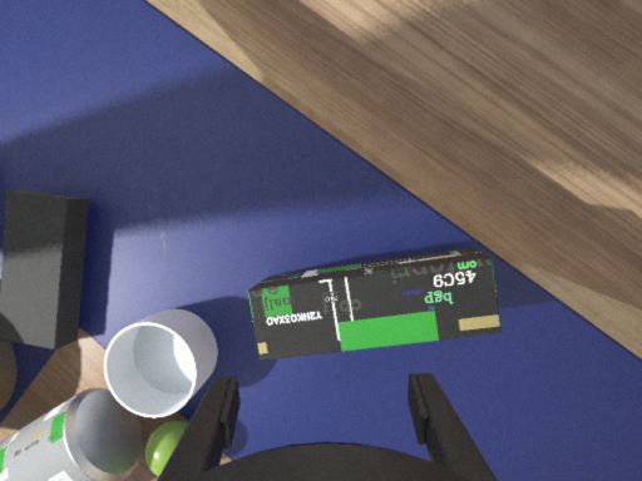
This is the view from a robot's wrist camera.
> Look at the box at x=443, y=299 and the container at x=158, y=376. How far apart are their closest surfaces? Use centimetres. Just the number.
4.6
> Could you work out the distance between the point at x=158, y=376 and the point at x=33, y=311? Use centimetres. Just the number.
9.9
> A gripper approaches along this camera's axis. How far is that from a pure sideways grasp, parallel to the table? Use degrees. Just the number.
81
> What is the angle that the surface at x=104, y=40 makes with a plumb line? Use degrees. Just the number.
90
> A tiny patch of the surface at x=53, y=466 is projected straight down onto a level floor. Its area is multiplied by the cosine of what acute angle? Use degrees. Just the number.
5
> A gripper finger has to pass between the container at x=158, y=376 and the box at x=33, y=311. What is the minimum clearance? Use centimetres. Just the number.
4.7
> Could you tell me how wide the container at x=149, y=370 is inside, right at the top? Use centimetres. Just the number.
6.1
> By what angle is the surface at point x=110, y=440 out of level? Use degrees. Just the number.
90
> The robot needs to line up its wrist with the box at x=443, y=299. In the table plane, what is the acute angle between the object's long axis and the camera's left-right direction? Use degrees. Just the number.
9
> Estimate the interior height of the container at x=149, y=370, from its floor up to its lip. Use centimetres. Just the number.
3.2
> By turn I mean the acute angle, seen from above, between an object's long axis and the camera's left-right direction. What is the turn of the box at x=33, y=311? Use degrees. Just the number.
82
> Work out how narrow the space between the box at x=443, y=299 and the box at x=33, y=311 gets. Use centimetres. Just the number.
14.1
